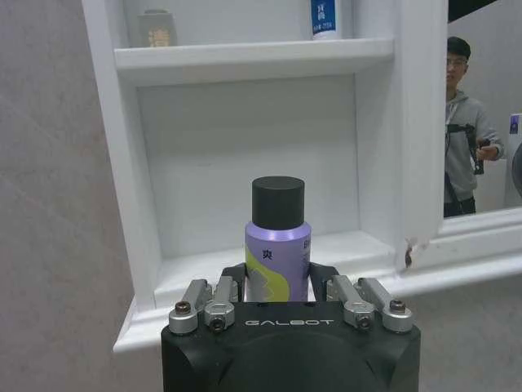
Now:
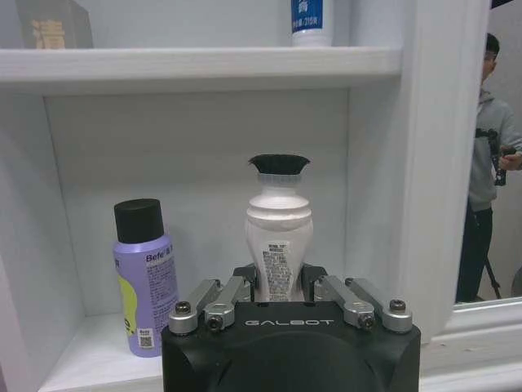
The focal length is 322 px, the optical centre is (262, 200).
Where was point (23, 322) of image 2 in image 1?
[145, 238]
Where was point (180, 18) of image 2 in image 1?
[234, 28]
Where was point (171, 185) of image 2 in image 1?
[226, 152]
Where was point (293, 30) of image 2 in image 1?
[313, 32]
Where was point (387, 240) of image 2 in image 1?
[392, 174]
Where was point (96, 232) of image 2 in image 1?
[171, 190]
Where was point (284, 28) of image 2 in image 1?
[306, 32]
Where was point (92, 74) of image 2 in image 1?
[196, 62]
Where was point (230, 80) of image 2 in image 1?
[281, 65]
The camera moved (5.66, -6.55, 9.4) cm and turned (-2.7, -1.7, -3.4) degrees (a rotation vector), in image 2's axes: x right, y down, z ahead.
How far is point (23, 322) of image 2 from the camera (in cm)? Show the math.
Same point in image 1: (145, 238)
Lens distortion: small
Corrected for the turn = (145, 238) rotated by (2.7, 1.7, 3.4) degrees = (155, 216)
Shift in x = 155 - 23 = 132 px
Pixels from centre = 155 - 262 = -107 px
Depth = (focal length * move right - pixels from centre * move ahead) / shift = (322 * 5.66 - (-107) * 9.4) / 132 = (1822.52 - (-1005.8)) / 132 = 2828.32 / 132 = 21.4 cm
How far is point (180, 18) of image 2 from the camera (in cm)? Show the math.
Same point in image 1: (234, 28)
Lens distortion: small
Corrected for the turn = (234, 28) rotated by (2.7, 1.7, 3.4) degrees = (254, 7)
Shift in x = 254 - 180 = 74 px
Pixels from centre = 254 - 262 = -8 px
Depth = (focal length * move right - pixels from centre * move ahead) / shift = (322 * 5.66 - (-8) * 9.4) / 74 = (1822.52 - (-75.2)) / 74 = 1897.72 / 74 = 25.6 cm
